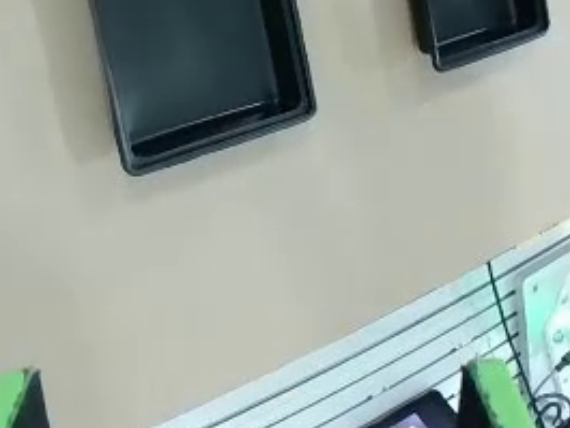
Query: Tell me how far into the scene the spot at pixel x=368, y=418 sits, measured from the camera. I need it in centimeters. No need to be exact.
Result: roughly 83 centimeters
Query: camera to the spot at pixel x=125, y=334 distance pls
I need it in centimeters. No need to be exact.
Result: roughly 51 centimeters
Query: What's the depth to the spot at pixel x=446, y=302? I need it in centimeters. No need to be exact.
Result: roughly 85 centimeters
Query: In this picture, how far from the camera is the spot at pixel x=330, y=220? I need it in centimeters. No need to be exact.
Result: roughly 57 centimeters
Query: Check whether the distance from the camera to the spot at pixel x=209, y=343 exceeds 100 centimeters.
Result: no
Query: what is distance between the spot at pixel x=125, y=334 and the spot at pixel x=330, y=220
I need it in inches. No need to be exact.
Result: roughly 7 inches
